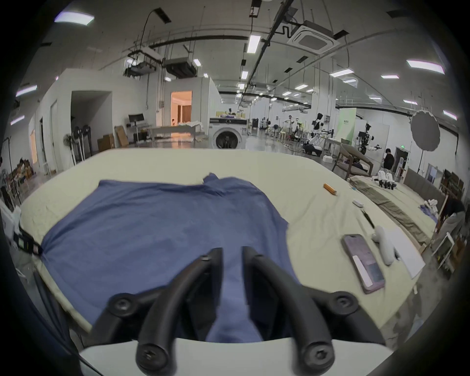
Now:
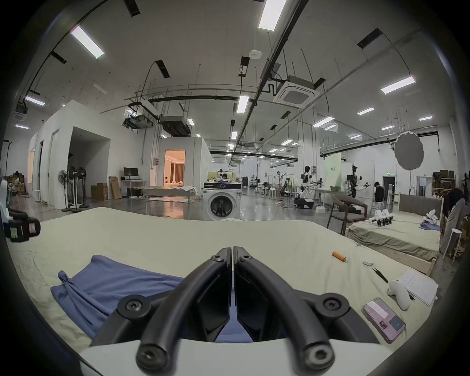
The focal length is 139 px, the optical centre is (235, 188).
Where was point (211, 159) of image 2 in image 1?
[220, 99]
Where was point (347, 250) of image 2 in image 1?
[340, 188]
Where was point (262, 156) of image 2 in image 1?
[275, 98]
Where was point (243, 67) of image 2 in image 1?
[255, 9]
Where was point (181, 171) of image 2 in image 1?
[188, 112]
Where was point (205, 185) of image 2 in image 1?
[211, 120]
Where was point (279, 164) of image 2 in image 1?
[292, 109]
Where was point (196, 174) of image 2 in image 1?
[204, 114]
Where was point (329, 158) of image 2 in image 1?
[344, 110]
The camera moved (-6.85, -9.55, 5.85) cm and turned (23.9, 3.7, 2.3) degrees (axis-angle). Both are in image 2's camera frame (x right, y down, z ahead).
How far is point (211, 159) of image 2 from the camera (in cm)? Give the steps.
Same point in image 1: (220, 99)
Lens distortion: too large to triangulate
Estimated depth ≈ 837.4 cm
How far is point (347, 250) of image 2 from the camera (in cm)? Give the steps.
Same point in image 1: (340, 188)
Lens distortion: too large to triangulate
Estimated depth ≈ 50.4 cm
